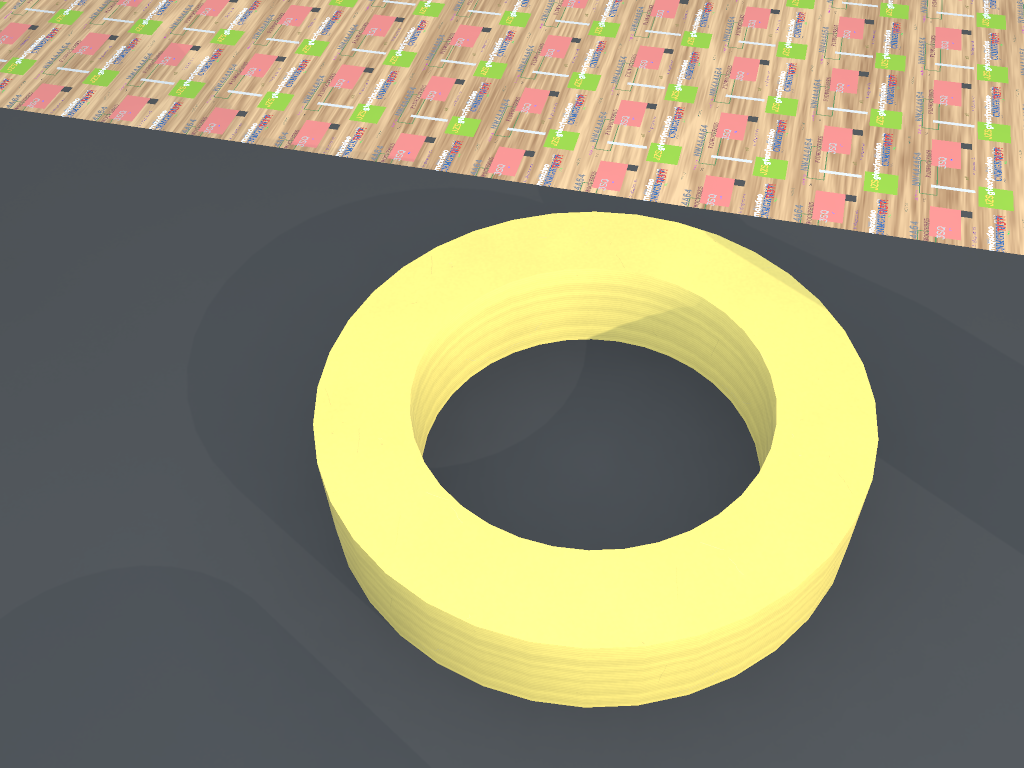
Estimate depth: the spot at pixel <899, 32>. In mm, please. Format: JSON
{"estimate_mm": 1754}
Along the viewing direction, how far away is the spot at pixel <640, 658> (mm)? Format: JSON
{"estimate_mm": 193}
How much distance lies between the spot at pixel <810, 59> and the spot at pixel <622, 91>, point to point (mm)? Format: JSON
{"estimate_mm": 308}
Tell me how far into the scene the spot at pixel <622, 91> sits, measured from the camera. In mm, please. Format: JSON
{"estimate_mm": 1674}
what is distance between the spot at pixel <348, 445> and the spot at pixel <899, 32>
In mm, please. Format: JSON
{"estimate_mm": 1765}
